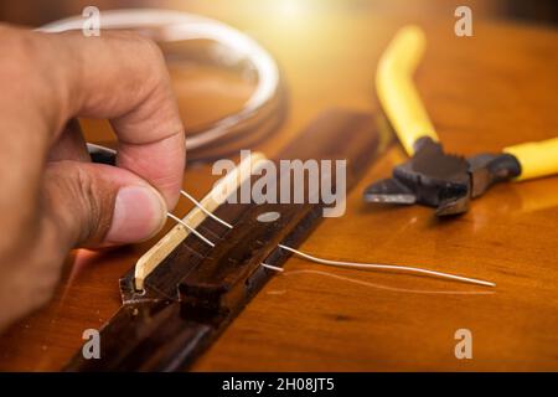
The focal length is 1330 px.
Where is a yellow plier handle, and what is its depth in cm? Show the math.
Location: (403, 87)
Endpoints: (399, 30), (409, 155)
Size in the image = sqrt((409 - 399)^2 + (155 - 30)^2) = 125 px
Actual size: about 5.0 cm
Distance from the camera = focal length * actual size / size in the image = 1330 * 5.0 / 125 = 53.2 cm
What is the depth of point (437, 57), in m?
0.61
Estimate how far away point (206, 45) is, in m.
0.62
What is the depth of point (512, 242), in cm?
43.5
